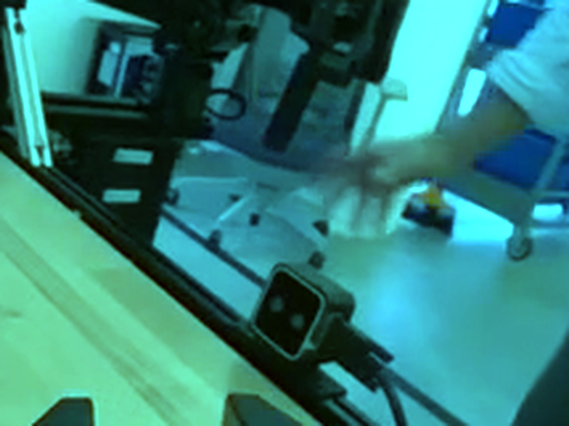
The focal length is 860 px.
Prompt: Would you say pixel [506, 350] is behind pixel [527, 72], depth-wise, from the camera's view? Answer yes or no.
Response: Yes

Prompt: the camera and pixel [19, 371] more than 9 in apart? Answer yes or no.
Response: Yes

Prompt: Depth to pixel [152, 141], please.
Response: Roughly 37.0 in

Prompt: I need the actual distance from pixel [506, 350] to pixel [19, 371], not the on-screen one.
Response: Roughly 115.7 in

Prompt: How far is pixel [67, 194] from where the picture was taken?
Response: Roughly 26.9 in

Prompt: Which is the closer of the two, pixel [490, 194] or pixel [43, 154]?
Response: Pixel [43, 154]

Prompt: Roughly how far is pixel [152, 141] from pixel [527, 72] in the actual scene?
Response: Roughly 14.5 in

